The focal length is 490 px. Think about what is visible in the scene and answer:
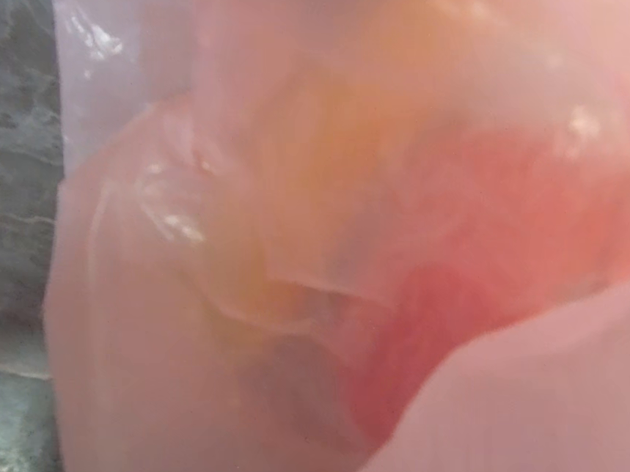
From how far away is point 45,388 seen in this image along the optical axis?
0.109 m

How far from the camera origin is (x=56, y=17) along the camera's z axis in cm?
11.6

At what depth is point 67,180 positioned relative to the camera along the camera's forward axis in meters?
0.113

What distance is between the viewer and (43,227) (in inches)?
4.41

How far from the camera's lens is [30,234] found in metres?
0.111
